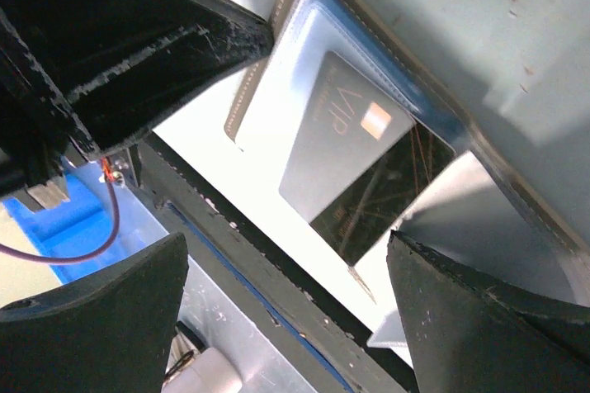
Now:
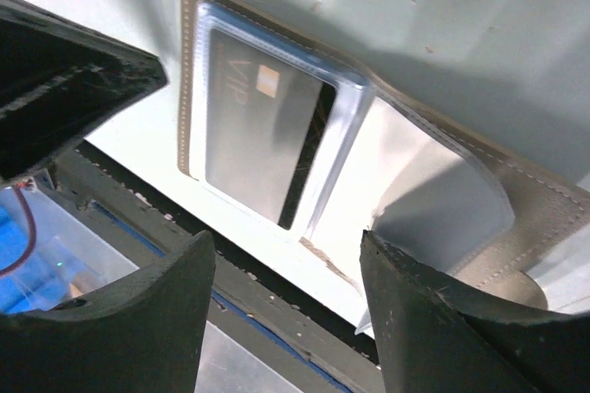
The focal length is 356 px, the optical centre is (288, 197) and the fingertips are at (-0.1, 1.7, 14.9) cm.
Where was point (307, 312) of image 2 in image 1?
[361, 343]
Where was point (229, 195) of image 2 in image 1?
[297, 212]
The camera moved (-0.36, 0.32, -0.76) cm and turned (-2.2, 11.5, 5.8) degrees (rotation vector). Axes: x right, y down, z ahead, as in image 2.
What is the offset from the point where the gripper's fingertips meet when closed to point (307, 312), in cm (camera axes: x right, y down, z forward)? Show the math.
Same point in image 1: (361, 343)
Lens distortion: small
Corrected for the turn = (361, 343) rotated by (2.2, -11.5, -5.8) degrees = (301, 320)
Disparity in y = 320 - 312 = 8 px, too small to triangulate
Depth by eye ≈ 23.8 cm
Right of the camera = (x - centre x) · depth / focal length = (307 - 288) · 23.8 / 356 = 1.3 cm
Down from the camera = (y - centre y) · depth / focal length = (312 - 197) · 23.8 / 356 = 7.7 cm
Offset = (right, down, depth) - fingertips = (1.3, 7.7, 23.8) - (-0.1, 1.7, 14.9) = (1.4, 6.0, 8.9) cm
Between the fingers? no
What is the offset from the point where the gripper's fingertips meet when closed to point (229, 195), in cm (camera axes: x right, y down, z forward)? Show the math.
Same point in image 1: (297, 212)
Lens distortion: small
Corrected for the turn = (297, 212) rotated by (2.2, -11.5, -5.8) degrees = (226, 201)
Disparity in y = 201 - 195 = 6 px, too small to triangulate
Depth by eye ≈ 19.0 cm
Right of the camera = (x - centre x) · depth / focal length = (229 - 288) · 19.0 / 356 = -3.1 cm
Down from the camera = (y - centre y) · depth / focal length = (195 - 197) · 19.0 / 356 = -0.1 cm
Offset = (right, down, depth) - fingertips = (-3.1, -0.1, 19.0) - (-0.1, 1.7, 14.9) = (-3.0, -1.8, 4.1) cm
Between the fingers? no
